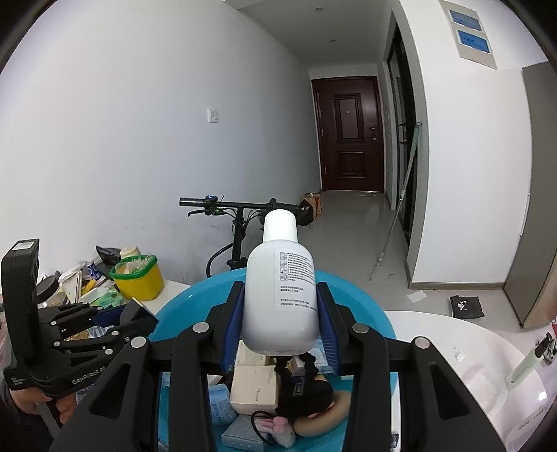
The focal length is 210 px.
From the camera's point of view, is the point at (275, 152) or the white bottle seen at (281, 278) farther away?
Answer:
the point at (275, 152)
Where along the depth axis is the point at (409, 180), counting from the camera?
Answer:
roughly 2.03 meters
depth from camera for the point at (265, 137)
Answer:
roughly 1.80 meters
I'm trying to tell which is farther from the camera, the point at (125, 95) or the point at (307, 78).
Answer:
the point at (307, 78)
how far away is the point at (178, 156) from the camera in this shot
Answer:
roughly 0.95 meters
please estimate depth for the point at (373, 204)
Answer:
roughly 3.15 meters
